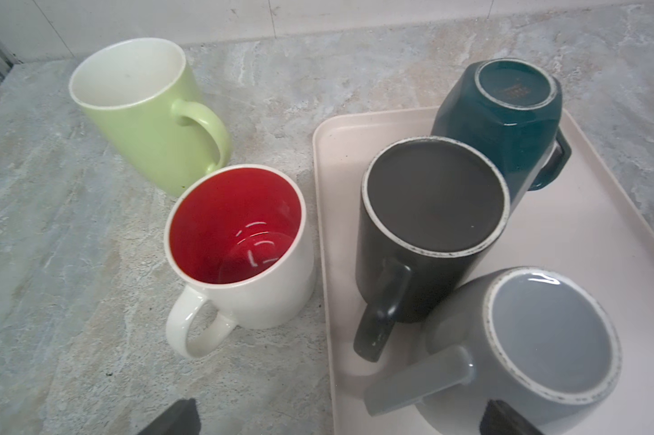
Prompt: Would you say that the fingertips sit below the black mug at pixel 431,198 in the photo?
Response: Yes.

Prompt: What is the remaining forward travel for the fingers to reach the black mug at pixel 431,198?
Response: Approximately 90 mm.

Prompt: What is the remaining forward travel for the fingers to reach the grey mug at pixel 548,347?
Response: Approximately 24 mm.

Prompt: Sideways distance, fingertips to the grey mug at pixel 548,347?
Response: Maybe 80 mm right.

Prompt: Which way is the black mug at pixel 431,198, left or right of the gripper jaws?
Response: Pretty sure it's right.

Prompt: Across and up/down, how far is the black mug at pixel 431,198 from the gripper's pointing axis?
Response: Go 48 mm right and 33 mm up.

